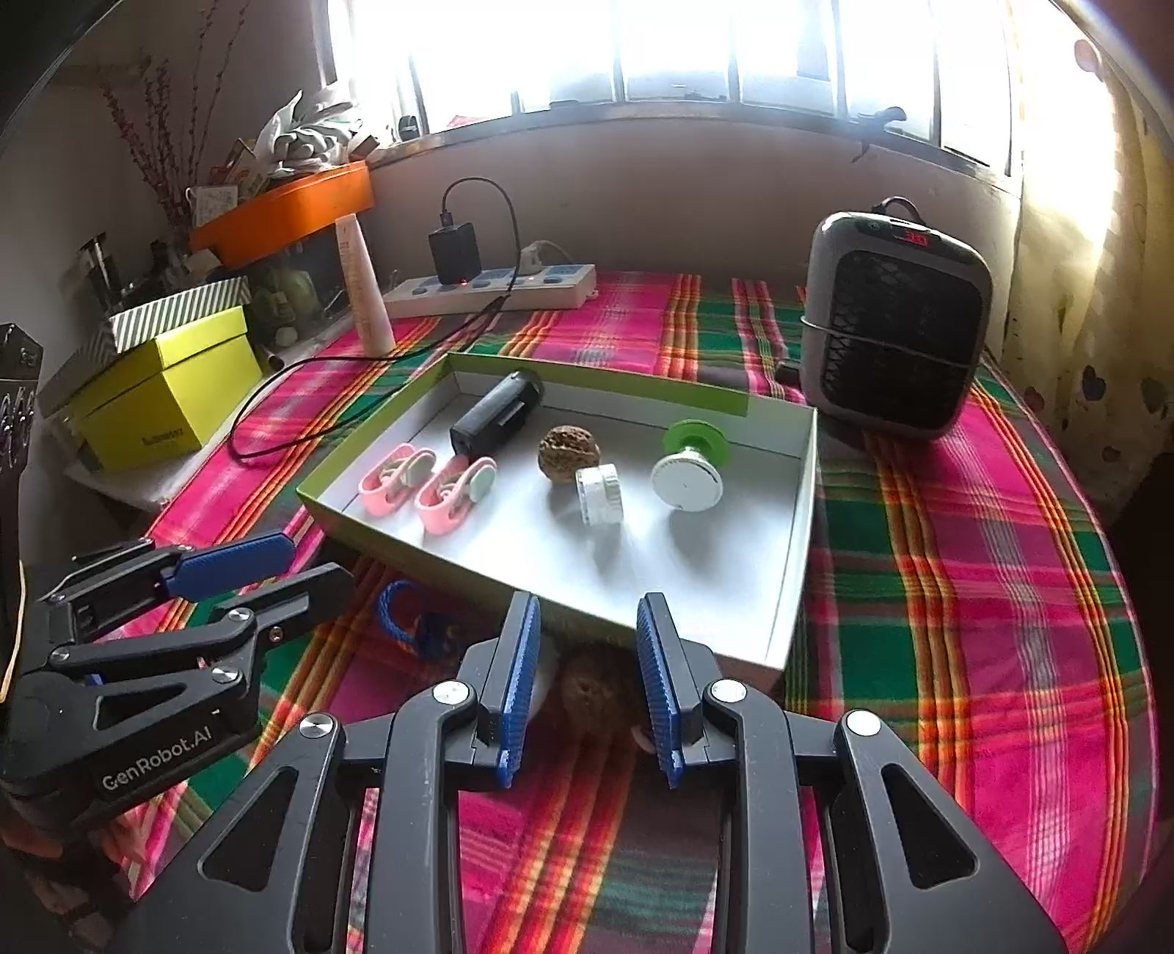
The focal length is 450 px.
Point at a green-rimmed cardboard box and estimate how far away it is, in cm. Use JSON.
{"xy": [727, 568], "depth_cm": 19.0}
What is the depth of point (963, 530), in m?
0.184
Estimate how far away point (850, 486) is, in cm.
21.6
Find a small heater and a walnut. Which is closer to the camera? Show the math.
Small heater: pixel (899, 299), depth ≈ 18.4 cm
Walnut: pixel (569, 448), depth ≈ 21.9 cm
Depths: 18.4 < 21.9
Closer: small heater
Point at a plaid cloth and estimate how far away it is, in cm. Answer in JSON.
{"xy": [580, 849], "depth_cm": 11.6}
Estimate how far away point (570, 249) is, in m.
0.531
